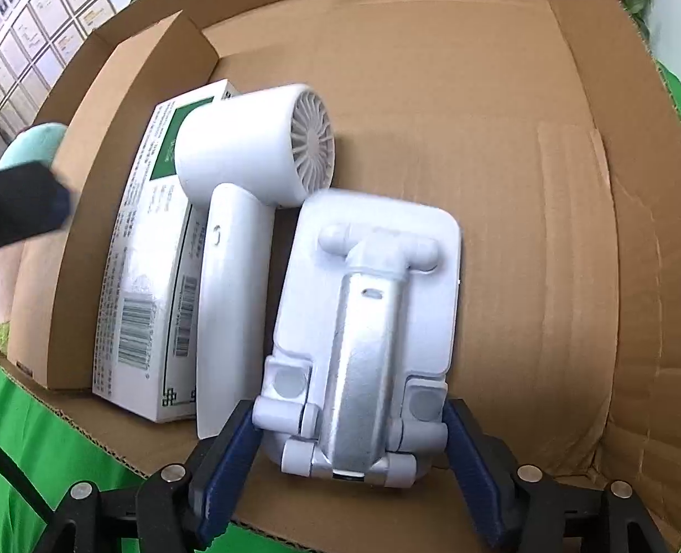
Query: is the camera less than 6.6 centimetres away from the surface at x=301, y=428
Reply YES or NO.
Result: NO.
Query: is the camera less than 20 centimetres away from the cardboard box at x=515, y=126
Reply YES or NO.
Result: YES.
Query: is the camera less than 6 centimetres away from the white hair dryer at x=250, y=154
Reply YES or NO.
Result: NO.
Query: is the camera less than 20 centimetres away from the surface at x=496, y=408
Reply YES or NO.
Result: YES.
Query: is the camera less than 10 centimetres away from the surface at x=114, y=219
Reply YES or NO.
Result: NO.
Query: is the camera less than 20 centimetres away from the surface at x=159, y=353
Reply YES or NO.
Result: YES.
